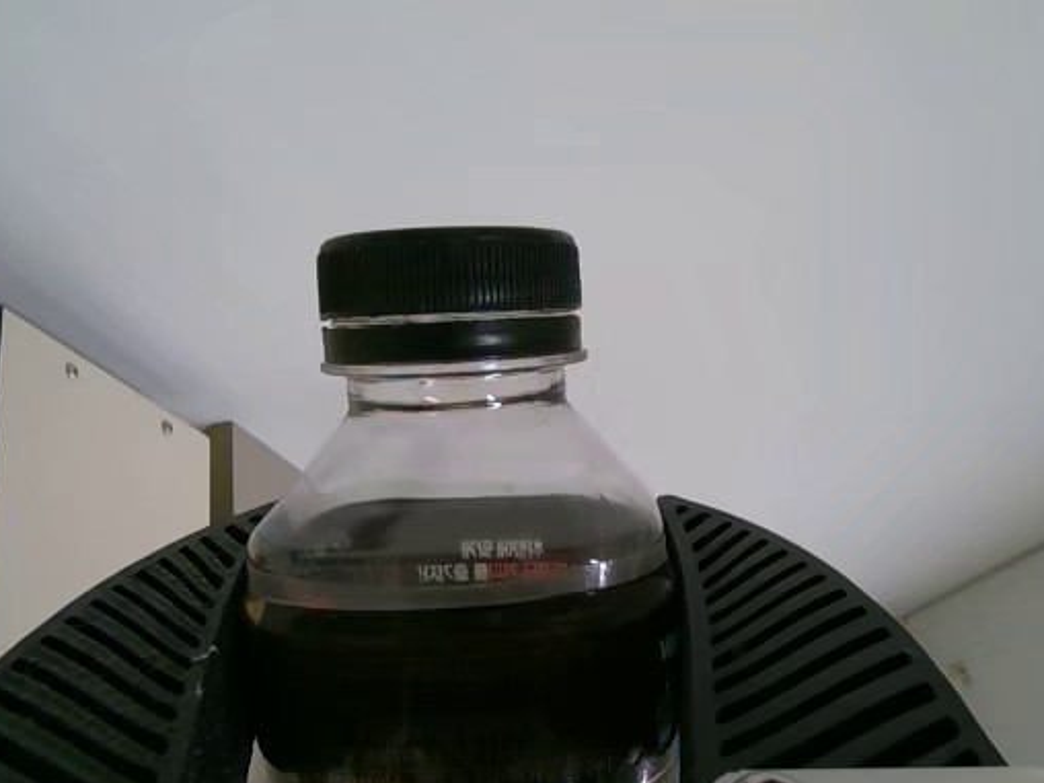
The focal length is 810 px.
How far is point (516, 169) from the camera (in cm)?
56.2
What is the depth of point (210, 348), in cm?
70.9
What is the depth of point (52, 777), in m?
0.076
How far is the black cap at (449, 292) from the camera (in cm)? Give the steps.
Physical size ≈ 1.6 cm
Edges: (446, 229), (453, 361)
Size in the image = √((453 − 446)² + (361 − 229)²) = 132 px
Depth = focal length × physical size / size in the image = 810 × 1.6 / 132 = 9.8 cm
